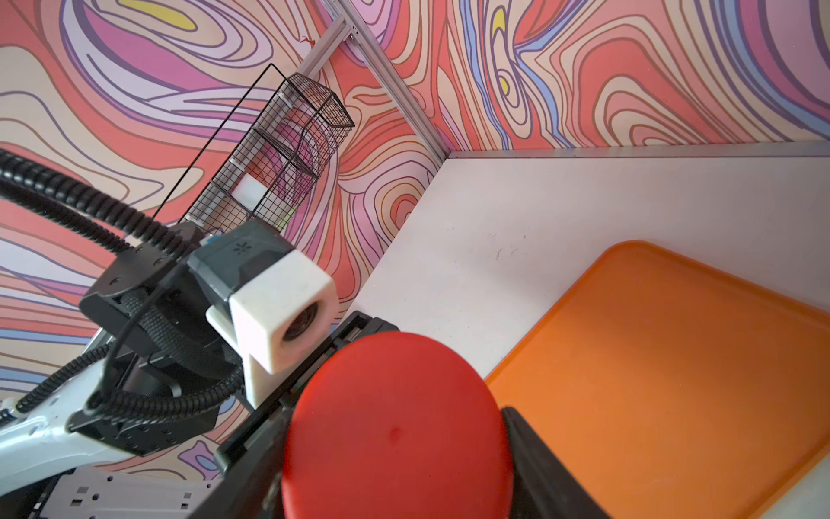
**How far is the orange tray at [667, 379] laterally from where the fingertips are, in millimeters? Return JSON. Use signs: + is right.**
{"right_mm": 276}

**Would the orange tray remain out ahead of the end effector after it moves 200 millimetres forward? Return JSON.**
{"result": false}

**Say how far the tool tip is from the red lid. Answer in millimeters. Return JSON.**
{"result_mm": 23}

